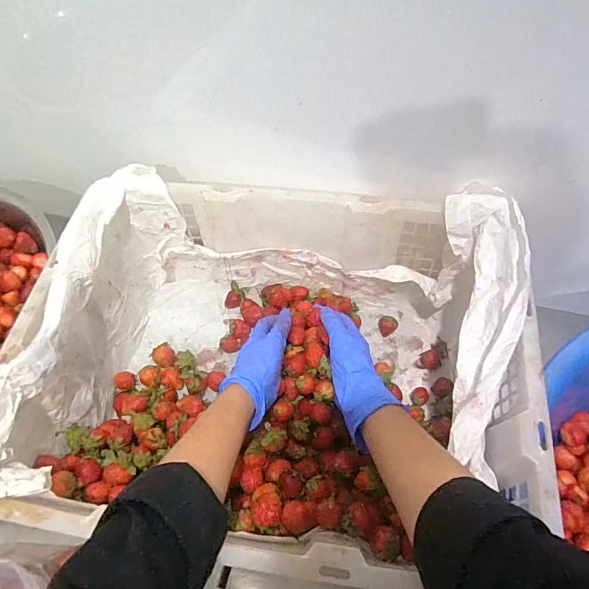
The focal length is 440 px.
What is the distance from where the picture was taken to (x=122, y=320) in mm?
549

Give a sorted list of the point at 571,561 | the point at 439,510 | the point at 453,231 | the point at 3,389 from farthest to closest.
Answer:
1. the point at 453,231
2. the point at 3,389
3. the point at 439,510
4. the point at 571,561

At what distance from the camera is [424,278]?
52.3cm

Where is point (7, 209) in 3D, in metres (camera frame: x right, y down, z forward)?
(-0.370, -0.109, 0.587)

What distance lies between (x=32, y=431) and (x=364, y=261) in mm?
391

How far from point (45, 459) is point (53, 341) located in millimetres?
123

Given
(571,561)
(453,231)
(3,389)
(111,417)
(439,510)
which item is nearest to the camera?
(571,561)

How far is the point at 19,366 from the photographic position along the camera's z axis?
1.244 ft

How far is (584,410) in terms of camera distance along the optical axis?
1.538ft

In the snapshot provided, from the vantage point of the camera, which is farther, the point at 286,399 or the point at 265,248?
the point at 265,248

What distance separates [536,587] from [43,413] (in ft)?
1.429

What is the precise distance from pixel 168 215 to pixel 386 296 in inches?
11.38

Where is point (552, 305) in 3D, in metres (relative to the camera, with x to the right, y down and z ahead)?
(0.352, 0.016, 0.597)

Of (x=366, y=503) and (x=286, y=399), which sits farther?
(x=286, y=399)

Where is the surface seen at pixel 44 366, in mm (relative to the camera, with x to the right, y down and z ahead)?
(-220, 64, 394)

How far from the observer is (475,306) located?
1.398 ft

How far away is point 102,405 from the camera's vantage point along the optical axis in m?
0.517

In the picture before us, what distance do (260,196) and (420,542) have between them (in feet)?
1.203

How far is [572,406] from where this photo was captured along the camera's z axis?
0.469 m

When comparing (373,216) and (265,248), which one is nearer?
(373,216)

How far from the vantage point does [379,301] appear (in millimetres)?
583

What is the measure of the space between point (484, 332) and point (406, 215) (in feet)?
0.477

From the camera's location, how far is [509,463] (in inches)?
13.95
